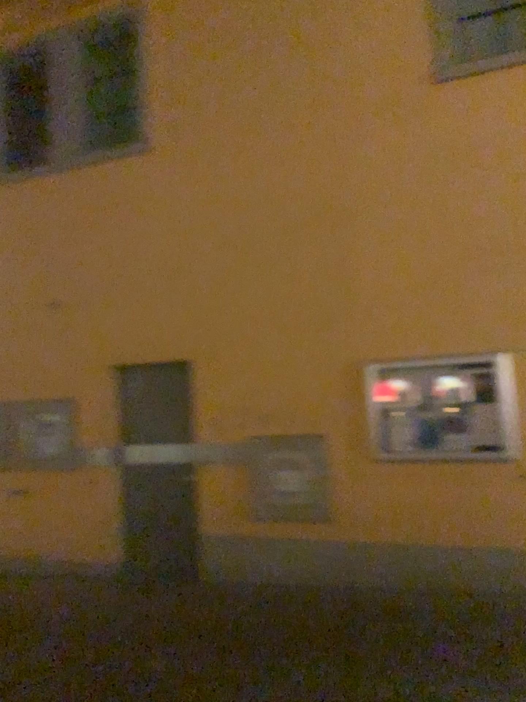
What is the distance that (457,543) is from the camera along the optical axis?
178 inches

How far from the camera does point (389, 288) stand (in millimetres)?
4852

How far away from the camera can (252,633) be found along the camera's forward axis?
4070 millimetres

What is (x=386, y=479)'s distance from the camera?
15.6 ft

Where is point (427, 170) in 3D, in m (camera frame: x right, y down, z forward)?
(1.35, -1.41, 4.82)

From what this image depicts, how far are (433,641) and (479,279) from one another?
8.53 feet

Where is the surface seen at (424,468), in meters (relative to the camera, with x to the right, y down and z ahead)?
(1.28, 0.98, 4.66)

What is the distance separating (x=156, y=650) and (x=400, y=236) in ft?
11.7

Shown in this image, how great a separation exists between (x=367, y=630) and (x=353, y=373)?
1924 millimetres

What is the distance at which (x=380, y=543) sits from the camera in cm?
477

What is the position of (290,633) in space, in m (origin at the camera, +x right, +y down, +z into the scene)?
(0.19, 1.96, 4.01)

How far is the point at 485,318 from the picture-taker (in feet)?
15.1

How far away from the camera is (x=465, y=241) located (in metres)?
4.66

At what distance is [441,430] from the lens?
182 inches

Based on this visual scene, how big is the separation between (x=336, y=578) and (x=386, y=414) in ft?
4.64

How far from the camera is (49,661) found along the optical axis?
3.86 m
